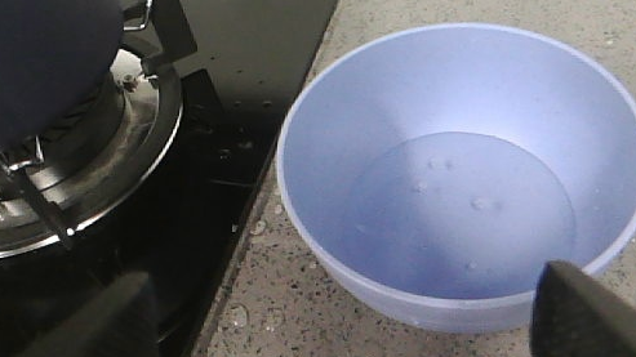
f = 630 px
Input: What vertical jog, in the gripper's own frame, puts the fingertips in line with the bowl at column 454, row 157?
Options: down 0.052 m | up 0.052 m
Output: down 0.052 m
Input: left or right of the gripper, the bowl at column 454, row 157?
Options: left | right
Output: right
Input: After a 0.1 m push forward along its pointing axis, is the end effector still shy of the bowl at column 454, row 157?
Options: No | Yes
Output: Yes
